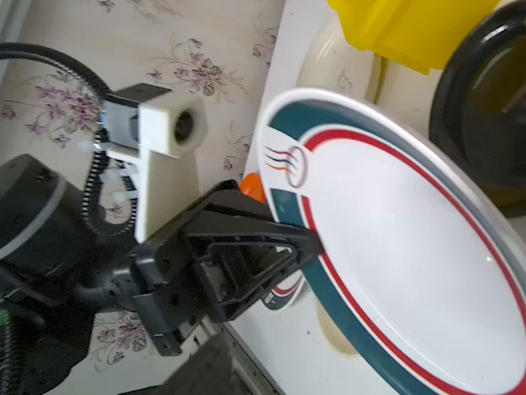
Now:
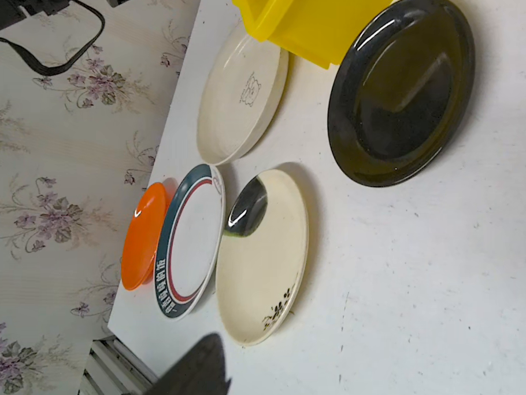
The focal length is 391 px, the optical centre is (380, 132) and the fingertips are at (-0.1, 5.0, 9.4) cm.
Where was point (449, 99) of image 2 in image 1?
out of view
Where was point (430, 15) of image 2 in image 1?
out of view
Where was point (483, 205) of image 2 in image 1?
out of view
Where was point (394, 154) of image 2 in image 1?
[505, 175]
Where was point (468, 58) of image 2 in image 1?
out of view
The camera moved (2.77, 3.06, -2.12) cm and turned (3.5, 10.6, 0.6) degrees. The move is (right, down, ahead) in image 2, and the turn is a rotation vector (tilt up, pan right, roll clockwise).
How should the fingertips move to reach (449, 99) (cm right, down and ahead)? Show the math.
Same point in image 1: out of view, so can't triangulate
Depth ≈ 27.7 cm
Right of the camera = (x - centre x) · depth / focal length = (449 - 380) · 27.7 / 391 = 4.9 cm
Down from the camera = (y - centre y) · depth / focal length = (99 - 132) · 27.7 / 391 = -2.3 cm
From the fingertips = (right, down, depth) - fingertips = (4.9, -2.3, 27.7) - (-0.1, 5.0, 9.4) = (5.0, -7.3, 18.3) cm
Is that point where the fingertips would close? no
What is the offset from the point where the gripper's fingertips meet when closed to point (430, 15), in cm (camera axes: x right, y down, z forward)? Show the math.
Same point in image 1: out of view, so can't triangulate
Depth ≈ 30.5 cm
Right of the camera ≈ 3.9 cm
Down from the camera ≈ -8.6 cm
From the fingertips = (right, down, depth) - fingertips = (3.9, -8.6, 30.5) - (-0.1, 5.0, 9.4) = (4.0, -13.6, 21.1) cm
Is that point where the fingertips would close? no
